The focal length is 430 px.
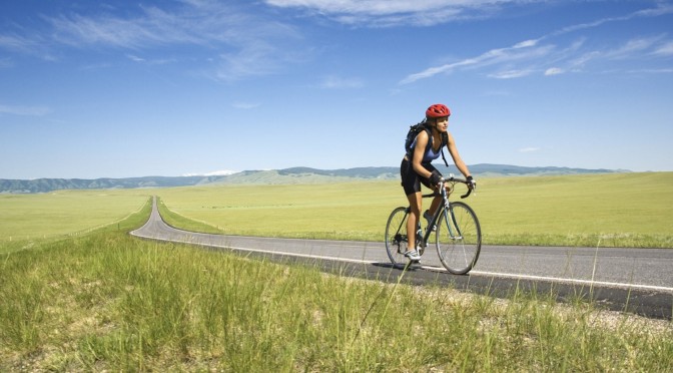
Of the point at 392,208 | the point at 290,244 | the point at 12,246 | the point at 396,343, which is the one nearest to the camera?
the point at 396,343

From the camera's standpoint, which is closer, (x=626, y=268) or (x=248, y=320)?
(x=248, y=320)

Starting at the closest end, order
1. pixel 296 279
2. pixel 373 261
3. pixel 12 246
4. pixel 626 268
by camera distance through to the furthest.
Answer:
1. pixel 296 279
2. pixel 626 268
3. pixel 373 261
4. pixel 12 246

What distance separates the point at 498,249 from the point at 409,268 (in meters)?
4.33

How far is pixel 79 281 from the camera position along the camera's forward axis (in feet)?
17.7

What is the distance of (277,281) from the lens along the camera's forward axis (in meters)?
4.99

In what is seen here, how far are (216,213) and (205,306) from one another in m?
69.1

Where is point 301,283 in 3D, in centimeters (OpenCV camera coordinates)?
(-38, 107, 473)

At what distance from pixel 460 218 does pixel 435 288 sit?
218cm

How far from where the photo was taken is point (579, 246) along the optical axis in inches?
426

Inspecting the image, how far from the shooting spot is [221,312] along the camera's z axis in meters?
3.47

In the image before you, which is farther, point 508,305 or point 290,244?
point 290,244

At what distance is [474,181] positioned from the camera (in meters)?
5.75

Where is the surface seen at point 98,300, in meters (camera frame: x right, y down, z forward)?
(-2.53, 1.21, 4.55)

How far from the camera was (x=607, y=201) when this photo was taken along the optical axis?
161 ft

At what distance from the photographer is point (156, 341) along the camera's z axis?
9.70 ft

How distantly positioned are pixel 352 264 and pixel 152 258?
3.71 meters

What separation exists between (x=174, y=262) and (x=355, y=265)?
3483mm

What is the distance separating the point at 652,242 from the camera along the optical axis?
11.3 meters

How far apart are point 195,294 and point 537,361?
2828mm

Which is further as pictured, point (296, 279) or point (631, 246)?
point (631, 246)

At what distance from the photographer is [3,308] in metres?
3.95

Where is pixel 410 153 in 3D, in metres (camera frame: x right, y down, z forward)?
(1.15, -0.51, 6.69)
